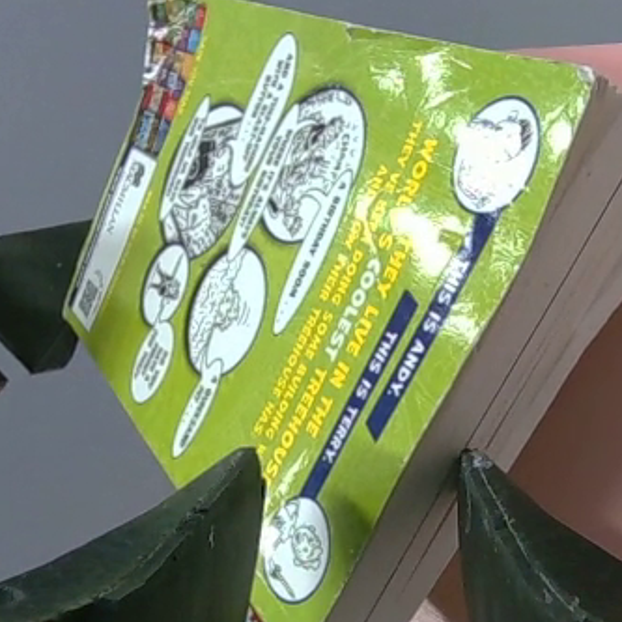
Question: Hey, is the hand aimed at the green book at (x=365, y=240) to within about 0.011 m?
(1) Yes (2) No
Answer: (2)

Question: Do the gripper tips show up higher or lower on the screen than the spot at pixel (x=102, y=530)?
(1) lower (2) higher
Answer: (2)

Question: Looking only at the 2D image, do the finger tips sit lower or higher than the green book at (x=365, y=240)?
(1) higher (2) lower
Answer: (2)

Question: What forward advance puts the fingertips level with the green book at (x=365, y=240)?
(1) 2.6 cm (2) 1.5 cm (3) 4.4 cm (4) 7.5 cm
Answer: (3)

